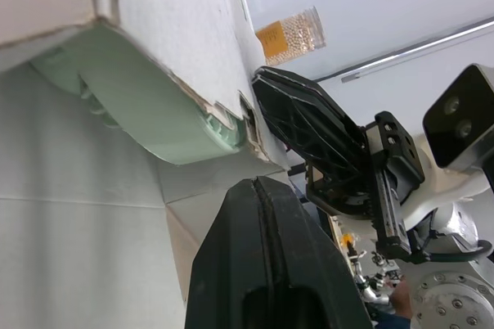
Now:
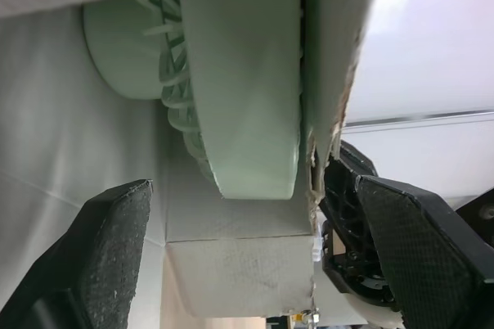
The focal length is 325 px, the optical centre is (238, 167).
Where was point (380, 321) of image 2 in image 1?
[360, 232]
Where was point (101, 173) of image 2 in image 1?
[73, 164]
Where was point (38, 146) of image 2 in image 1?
[5, 160]
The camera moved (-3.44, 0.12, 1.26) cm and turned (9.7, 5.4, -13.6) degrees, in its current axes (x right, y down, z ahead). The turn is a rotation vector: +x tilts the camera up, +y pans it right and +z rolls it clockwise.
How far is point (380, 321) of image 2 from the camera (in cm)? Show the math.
Same point in image 1: (360, 232)
Lens distortion: small
With the camera's turn undone = (360, 232) rotated by (-9.7, -5.4, 13.6) degrees = (307, 313)
Disparity in x = 307 - 380 = -73 px
Pixels from centre = 307 - 238 = 69 px
Depth = (focal length * move right - pixels from centre * move ahead) / disparity = (325 * (-3.44) - 69 * 1.26) / (-73) = (-1118 - 86.94) / (-73) = -1204.94 / (-73) = 16.5 cm
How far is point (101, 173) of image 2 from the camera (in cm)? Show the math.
Same point in image 1: (73, 164)
Lens distortion: small
With the camera's turn undone = (73, 164) rotated by (-9.7, -5.4, 13.6) degrees = (31, 175)
Disparity in x = 31 - 101 = -70 px
Pixels from centre = 31 - 238 = -207 px
Depth = (focal length * move right - pixels from centre * move ahead) / disparity = (325 * (-3.44) - (-207) * 1.26) / (-70) = (-1118 - (-260.82)) / (-70) = -857.18 / (-70) = 12.2 cm
